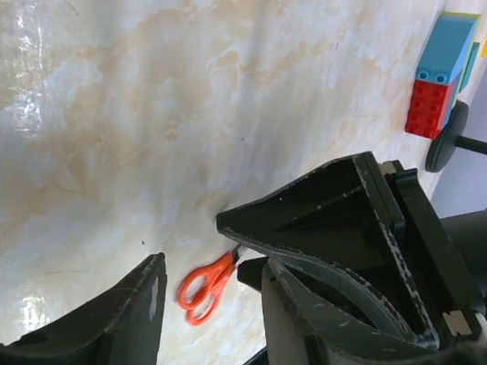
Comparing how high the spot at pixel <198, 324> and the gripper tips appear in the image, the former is lower.
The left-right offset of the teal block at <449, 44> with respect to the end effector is 22.4 cm to the right.
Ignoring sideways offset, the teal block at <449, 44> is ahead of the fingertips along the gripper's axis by 27.9 cm.
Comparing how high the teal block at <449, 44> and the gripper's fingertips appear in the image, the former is higher.
